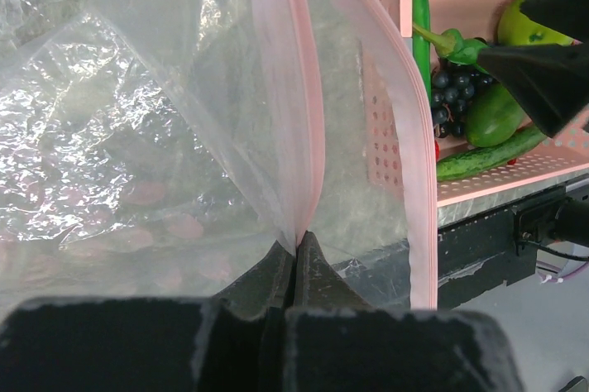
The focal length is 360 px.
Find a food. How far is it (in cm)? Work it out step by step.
Pixel: (495, 112)
Edges: (475, 100), (506, 138)
Span in the image = sqrt((506 - 475)**2 + (138 - 100)**2) = 49 px
Real span ~ 5.0 cm
Depth = focal length * real span / span in the image = 360 * 5.0 / 49 = 36.7 cm
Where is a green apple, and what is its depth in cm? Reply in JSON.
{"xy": [519, 32], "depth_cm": 37.1}
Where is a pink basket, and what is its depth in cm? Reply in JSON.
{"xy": [566, 154], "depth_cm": 43.5}
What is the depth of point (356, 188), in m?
0.38
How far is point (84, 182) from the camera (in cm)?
27.4
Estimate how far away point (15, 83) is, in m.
0.24
